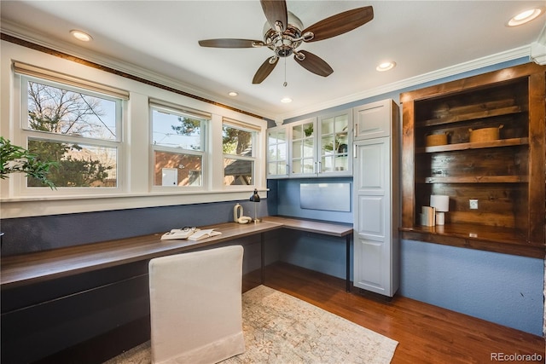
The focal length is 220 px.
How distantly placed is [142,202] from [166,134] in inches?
32.2

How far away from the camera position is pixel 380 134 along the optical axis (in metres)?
2.39

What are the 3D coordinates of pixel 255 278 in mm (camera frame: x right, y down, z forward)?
(-243, 1339, 3055)

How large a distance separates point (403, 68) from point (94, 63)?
2916 millimetres

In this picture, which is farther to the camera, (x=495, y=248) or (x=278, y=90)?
(x=278, y=90)

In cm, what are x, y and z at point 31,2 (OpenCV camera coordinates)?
(-154, -114, 140)

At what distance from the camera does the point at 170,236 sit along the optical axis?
2.08 m

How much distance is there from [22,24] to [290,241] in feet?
11.8

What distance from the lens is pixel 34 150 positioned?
176 centimetres

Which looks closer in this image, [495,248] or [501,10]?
[501,10]

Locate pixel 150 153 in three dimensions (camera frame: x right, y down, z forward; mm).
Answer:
(-1312, -302, 2355)

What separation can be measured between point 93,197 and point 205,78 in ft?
5.24

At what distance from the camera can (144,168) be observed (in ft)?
7.37

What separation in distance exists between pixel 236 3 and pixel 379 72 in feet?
5.22

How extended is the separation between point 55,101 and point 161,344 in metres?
2.11

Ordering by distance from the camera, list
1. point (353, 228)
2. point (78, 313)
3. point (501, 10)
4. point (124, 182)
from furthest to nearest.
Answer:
point (353, 228)
point (124, 182)
point (78, 313)
point (501, 10)

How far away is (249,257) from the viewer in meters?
3.22

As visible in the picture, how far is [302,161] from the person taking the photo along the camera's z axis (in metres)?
3.12

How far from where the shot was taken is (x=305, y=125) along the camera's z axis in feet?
10.2

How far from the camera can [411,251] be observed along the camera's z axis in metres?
2.47

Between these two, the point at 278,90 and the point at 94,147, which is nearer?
the point at 94,147

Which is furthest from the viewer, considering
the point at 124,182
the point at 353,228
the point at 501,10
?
the point at 353,228

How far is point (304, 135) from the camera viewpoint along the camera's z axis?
10.2 ft
